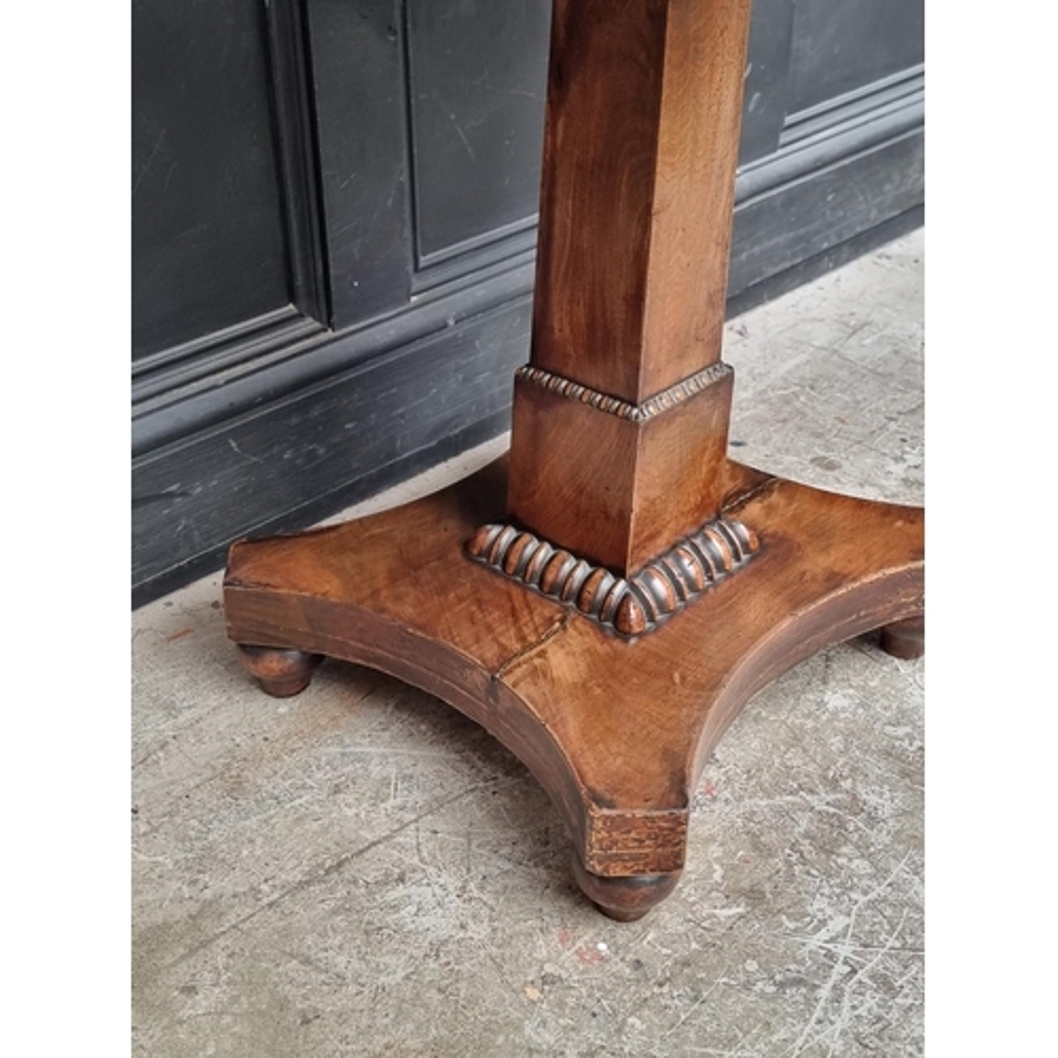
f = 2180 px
Of the two objects, the carved beaded moulding at pixel <612, 589> and the bun foot at pixel <625, 891>, the larger is the carved beaded moulding.
